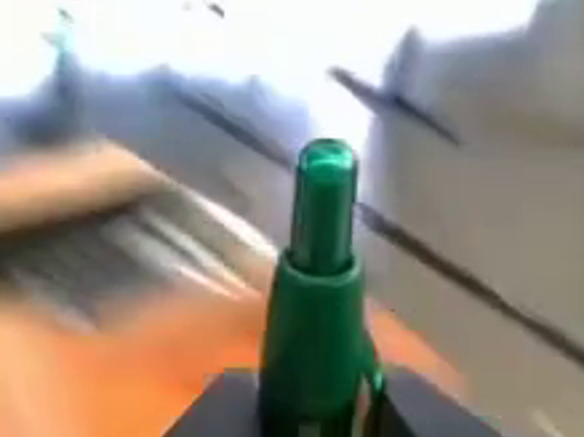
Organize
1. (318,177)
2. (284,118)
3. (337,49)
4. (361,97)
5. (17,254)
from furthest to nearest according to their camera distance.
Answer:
(337,49) → (361,97) → (284,118) → (17,254) → (318,177)

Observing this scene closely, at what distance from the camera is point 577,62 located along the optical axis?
439.5 cm

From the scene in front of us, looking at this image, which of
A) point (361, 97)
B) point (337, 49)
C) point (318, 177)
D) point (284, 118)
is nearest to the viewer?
point (318, 177)

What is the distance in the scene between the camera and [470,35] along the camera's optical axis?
4.58 m

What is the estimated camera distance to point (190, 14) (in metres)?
3.87

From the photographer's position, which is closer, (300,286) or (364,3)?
(300,286)

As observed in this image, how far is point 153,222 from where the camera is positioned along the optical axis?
2.270 ft

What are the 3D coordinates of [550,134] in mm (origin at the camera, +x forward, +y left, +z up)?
(3486, -1009, 326)

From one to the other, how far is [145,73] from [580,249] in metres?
1.82

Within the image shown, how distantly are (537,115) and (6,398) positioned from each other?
3400 millimetres

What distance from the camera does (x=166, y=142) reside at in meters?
3.01

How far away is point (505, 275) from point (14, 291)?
201.6 cm

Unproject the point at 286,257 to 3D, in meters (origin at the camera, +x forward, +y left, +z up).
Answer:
(0.093, 0.001, -0.004)

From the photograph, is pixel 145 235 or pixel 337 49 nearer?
pixel 145 235

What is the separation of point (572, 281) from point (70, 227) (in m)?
2.06

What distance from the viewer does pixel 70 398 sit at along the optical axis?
1.693ft

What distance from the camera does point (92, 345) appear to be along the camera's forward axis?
1.556ft

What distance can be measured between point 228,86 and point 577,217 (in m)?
1.48

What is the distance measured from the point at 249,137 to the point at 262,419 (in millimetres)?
3071

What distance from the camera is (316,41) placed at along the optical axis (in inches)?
156.91

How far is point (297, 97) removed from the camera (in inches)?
141.72

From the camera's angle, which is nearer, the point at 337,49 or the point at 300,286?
the point at 300,286

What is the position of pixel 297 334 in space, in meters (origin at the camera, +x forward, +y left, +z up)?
(0.092, 0.000, -0.012)
